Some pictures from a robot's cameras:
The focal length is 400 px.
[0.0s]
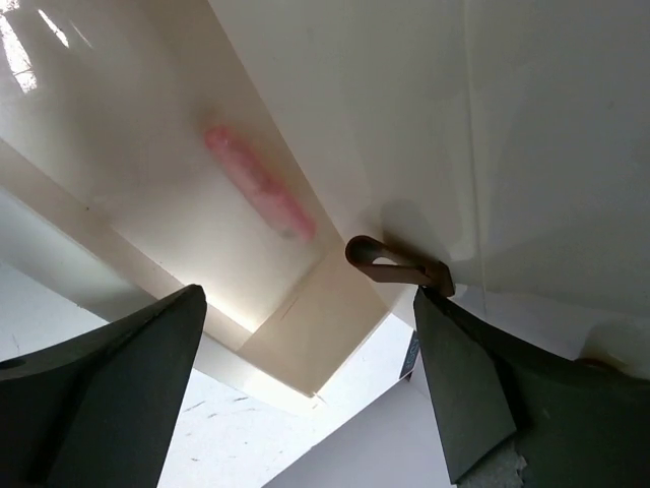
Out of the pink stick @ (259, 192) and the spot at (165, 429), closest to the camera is the spot at (165, 429).
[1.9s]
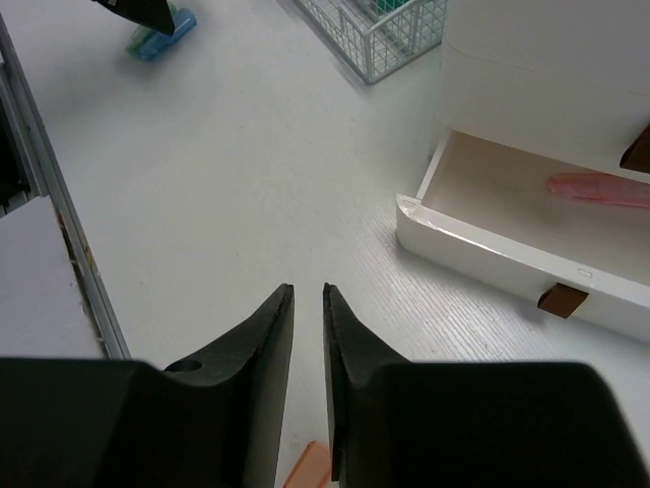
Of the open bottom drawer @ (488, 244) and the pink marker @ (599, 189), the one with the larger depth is the pink marker.
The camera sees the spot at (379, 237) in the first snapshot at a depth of 5.5 in.
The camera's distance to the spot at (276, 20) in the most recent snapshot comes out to 18.6 in.
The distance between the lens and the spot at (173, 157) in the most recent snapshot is 17.2 in.
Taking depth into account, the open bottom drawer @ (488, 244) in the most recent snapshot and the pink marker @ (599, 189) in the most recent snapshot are 5.3 in apart.
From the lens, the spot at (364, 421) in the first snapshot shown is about 22.0 in away.
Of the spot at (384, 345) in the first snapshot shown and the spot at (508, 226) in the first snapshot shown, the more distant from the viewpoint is the spot at (384, 345) in the first snapshot shown.
